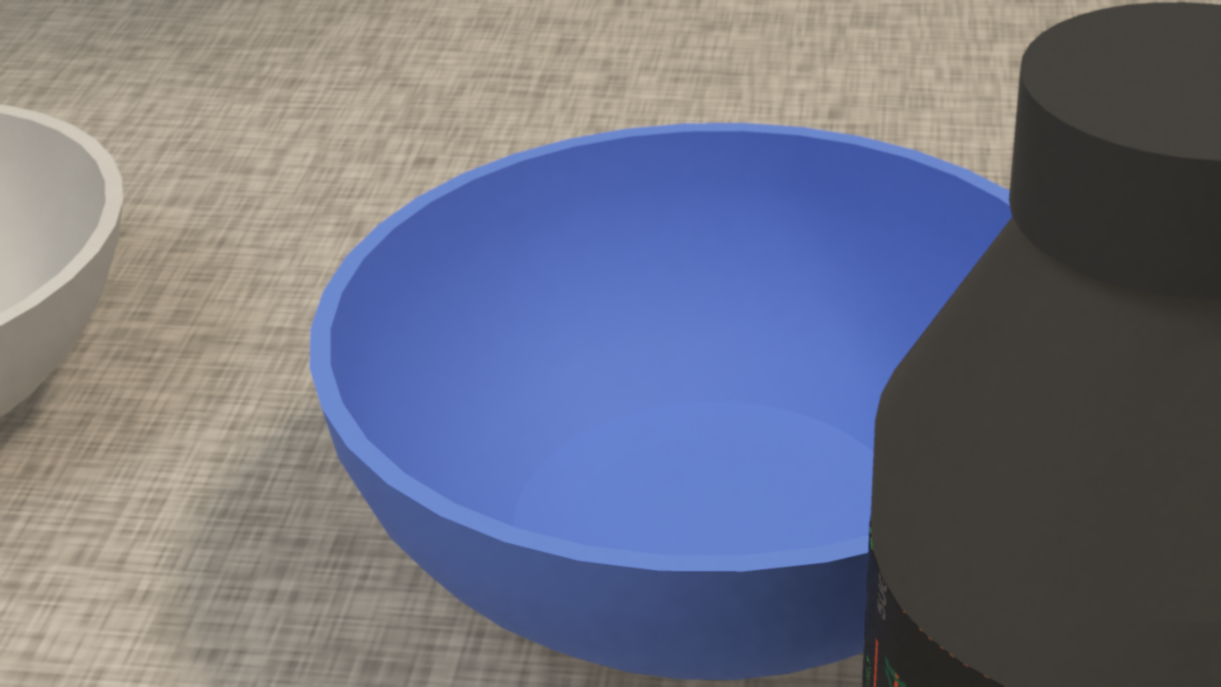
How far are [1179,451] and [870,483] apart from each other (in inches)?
5.99

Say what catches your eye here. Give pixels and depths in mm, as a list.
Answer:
- bowl (647, 383): 335 mm

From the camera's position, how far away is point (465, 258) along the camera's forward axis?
32.3cm

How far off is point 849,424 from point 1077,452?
0.160 meters

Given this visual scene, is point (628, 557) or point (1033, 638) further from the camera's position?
point (628, 557)

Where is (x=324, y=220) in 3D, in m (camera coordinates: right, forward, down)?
(-0.059, 0.401, -0.026)

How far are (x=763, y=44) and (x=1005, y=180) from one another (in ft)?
0.273

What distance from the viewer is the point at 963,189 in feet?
1.033

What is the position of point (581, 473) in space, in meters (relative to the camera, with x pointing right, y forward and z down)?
(-0.005, 0.320, 0.022)

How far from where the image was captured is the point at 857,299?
33.1 cm

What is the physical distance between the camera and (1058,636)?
170mm

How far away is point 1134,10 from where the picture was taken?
176mm

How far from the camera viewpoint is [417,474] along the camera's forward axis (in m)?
0.300

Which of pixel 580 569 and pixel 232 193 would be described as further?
pixel 232 193

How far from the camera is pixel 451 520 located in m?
0.247

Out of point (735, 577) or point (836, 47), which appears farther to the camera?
point (836, 47)

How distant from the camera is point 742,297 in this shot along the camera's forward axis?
0.338m
